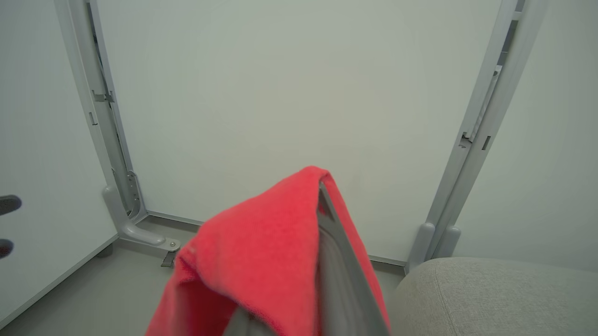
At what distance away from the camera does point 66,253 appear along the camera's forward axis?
56.0 cm

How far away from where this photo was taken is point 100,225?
641mm

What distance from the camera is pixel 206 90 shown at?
59.8 centimetres

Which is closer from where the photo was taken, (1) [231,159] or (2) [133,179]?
(1) [231,159]

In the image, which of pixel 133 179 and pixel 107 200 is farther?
pixel 133 179

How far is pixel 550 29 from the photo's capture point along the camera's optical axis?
1.336 ft

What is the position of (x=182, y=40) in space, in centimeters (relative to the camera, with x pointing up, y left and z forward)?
(31.0, 28.8, 55.5)

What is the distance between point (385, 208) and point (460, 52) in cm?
40.2

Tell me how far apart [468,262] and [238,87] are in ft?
1.98

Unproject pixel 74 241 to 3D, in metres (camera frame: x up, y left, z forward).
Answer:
(-0.200, 0.590, 0.576)

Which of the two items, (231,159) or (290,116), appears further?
(231,159)

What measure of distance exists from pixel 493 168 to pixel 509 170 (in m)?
0.04

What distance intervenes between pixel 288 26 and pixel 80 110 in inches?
21.42

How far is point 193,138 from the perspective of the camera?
66.4 cm

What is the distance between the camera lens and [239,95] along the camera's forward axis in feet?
1.93

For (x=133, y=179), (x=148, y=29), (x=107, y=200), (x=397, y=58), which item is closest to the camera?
(x=397, y=58)

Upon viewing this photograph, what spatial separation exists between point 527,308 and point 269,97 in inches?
23.36

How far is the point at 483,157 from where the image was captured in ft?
1.74

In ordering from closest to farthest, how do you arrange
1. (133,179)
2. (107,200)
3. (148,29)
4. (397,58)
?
(397,58) → (148,29) → (107,200) → (133,179)

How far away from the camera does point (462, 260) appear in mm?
382

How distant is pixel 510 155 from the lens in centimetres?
51.5

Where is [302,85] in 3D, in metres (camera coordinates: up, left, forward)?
(0.194, -0.009, 0.548)

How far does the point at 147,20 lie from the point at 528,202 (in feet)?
3.42
